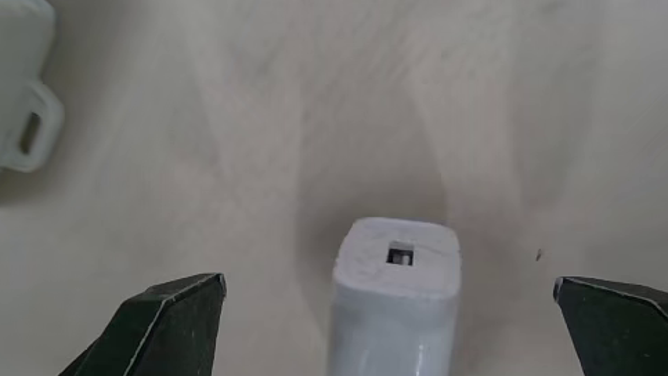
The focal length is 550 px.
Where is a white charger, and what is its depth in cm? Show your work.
Pixel: (389, 360)
Endpoints: (328, 355), (448, 368)
Apparent size = √((448 - 328)² + (368 - 355)²) = 121 px
Real size ≈ 2.0 cm
Distance from the camera = focal length · real size / apparent size = 550 · 2.0 / 121 = 9.1 cm
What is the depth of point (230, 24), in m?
0.113
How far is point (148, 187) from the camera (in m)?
0.128
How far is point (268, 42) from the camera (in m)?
0.113
